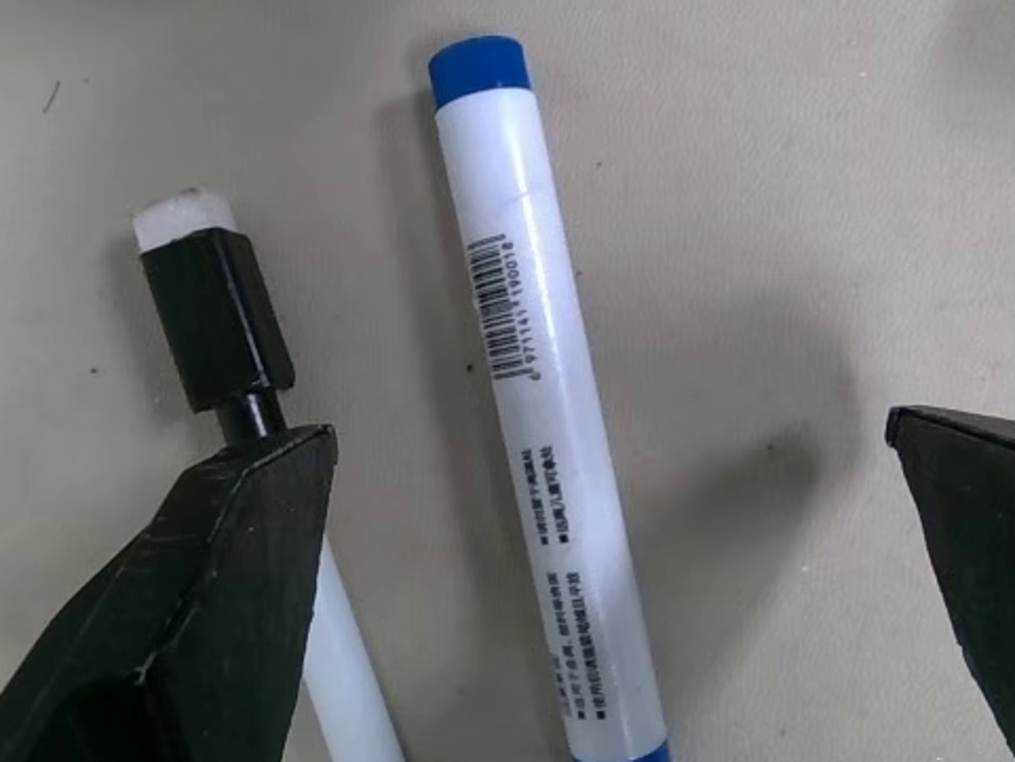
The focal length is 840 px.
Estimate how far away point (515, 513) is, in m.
0.117
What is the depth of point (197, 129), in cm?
12.0
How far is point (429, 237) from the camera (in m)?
0.118
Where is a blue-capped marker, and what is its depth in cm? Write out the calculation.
Location: (543, 435)
Opposite edges: (505, 443), (604, 422)
Apparent size = √((604 - 505)² + (443 - 422)²) = 101 px
Physical size ≈ 1.3 cm
Depth = focal length · physical size / apparent size = 840 · 1.3 / 101 = 10.8 cm
